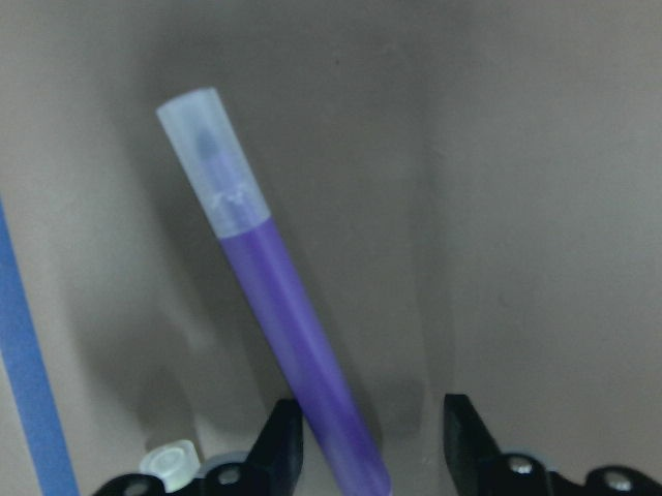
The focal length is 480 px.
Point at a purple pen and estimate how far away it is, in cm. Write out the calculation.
Pixel: (193, 118)
Endpoints: (253, 309), (302, 287)
Apparent size = √((302 − 253)² + (309 − 287)²) = 54 px
Physical size ≈ 1.5 cm
Distance = focal length × physical size ÷ apparent size = 480 × 1.5 ÷ 54 = 13.3 cm
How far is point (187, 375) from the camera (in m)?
0.140
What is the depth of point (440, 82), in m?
0.135
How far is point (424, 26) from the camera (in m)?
0.131
